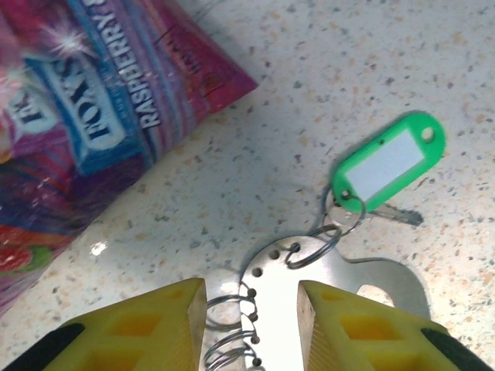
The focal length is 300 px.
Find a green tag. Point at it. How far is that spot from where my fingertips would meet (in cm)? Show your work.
Where the fingertips would meet: at (251, 295), depth ≈ 9.3 cm
Green tag: at (390, 161), depth ≈ 11.6 cm
Forward = object depth − fingertip depth = 11.6 − 9.3 = 2.3 cm
Right of the fingertips ≈ 5.4 cm
Down from the fingertips ≈ -4.3 cm
Total distance = √(forward² + right² + down²) = √(2.3² + 5.4² + (-4.3)²) = 7.3 cm
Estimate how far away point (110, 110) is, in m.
0.082
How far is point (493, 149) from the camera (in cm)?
11.9
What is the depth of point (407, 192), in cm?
11.9
